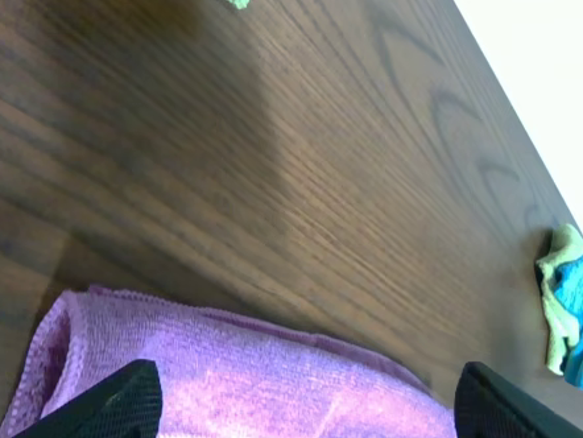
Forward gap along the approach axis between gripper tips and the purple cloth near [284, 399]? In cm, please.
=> Roughly 7.6 centimetres
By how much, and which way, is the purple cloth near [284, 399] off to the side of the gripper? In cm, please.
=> Left: 0.8 centimetres
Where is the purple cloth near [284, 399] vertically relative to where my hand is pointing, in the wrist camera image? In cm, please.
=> Down: 8.9 centimetres
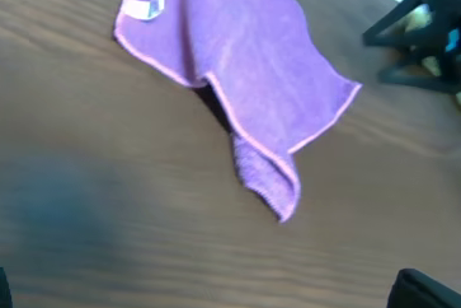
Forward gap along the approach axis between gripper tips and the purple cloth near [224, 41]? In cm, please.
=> Roughly 28.1 centimetres
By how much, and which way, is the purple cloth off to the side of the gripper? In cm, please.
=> Right: 2.5 centimetres
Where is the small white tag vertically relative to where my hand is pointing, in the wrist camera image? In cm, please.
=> Up: 1.7 centimetres
